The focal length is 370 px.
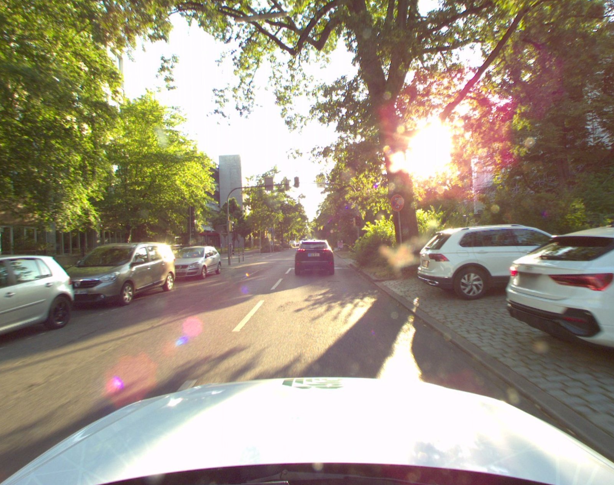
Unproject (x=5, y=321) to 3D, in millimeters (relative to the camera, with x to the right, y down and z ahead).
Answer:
(-4850, 1258, 6033)

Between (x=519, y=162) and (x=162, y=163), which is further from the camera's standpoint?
(x=519, y=162)

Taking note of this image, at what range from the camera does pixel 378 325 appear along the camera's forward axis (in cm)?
674

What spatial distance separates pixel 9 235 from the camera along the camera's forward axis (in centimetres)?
1899

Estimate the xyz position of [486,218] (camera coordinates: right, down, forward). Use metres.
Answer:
(6.89, -0.93, 14.37)

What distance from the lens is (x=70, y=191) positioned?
13.6 m

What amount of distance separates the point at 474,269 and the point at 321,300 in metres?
3.71

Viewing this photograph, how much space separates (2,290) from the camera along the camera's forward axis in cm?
611

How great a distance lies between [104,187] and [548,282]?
13475mm

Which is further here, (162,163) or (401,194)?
(162,163)

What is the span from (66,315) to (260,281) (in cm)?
770

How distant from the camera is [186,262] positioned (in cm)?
1628

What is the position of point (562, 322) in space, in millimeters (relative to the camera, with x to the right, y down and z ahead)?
(2741, 843, 4022)

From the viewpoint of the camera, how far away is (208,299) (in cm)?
1039

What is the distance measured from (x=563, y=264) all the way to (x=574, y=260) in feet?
0.42

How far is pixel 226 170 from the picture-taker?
7928 centimetres

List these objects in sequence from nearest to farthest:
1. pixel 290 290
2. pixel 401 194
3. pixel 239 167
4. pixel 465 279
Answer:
pixel 465 279
pixel 290 290
pixel 401 194
pixel 239 167

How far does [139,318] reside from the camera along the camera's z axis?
8.18 meters

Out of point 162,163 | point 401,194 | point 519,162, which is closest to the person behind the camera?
point 401,194

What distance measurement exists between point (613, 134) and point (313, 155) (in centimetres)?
2242

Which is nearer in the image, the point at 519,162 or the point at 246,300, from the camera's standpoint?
the point at 246,300

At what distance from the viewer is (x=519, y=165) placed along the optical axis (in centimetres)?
2769

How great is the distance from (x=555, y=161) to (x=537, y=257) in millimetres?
26820
